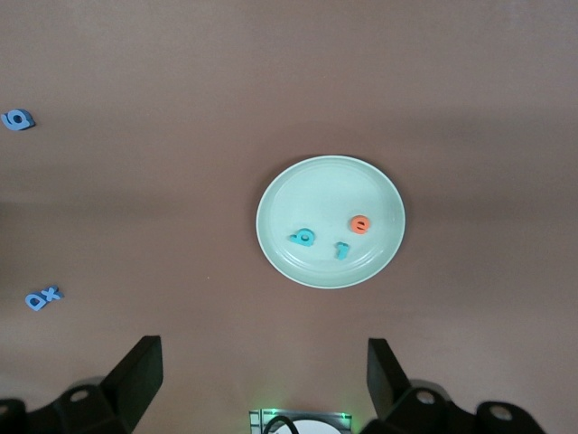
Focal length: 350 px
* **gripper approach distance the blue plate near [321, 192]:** 31.2 centimetres.
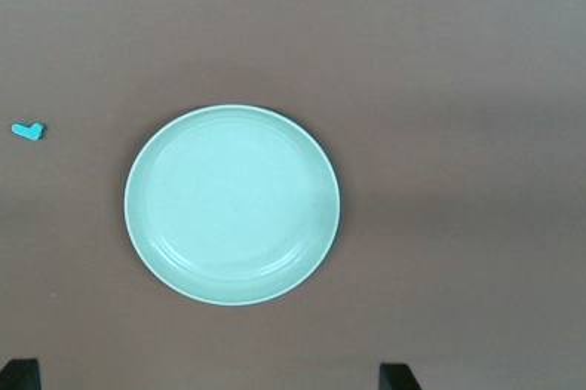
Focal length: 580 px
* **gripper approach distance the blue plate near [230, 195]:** 38.4 centimetres.
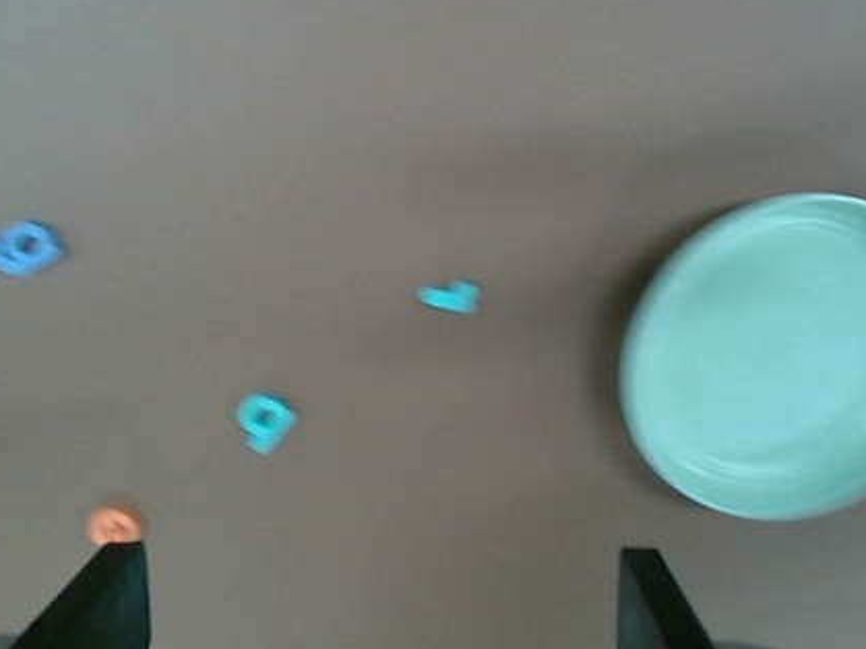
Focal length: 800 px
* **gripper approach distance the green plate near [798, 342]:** 30.5 centimetres.
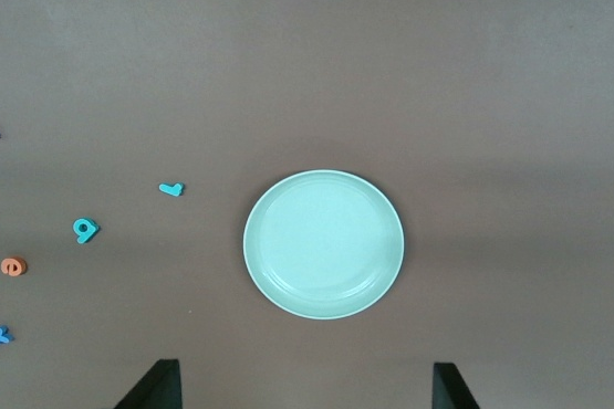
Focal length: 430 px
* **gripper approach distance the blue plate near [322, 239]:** 38.4 centimetres.
